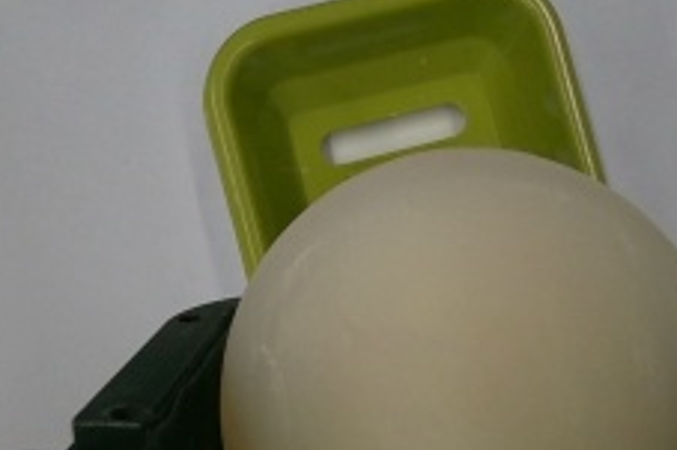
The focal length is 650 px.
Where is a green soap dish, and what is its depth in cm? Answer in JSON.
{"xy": [398, 81], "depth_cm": 18.6}
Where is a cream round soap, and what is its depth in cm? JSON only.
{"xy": [478, 394], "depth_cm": 7.2}
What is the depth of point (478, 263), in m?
0.07
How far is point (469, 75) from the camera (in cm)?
18.8
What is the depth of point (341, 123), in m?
0.19
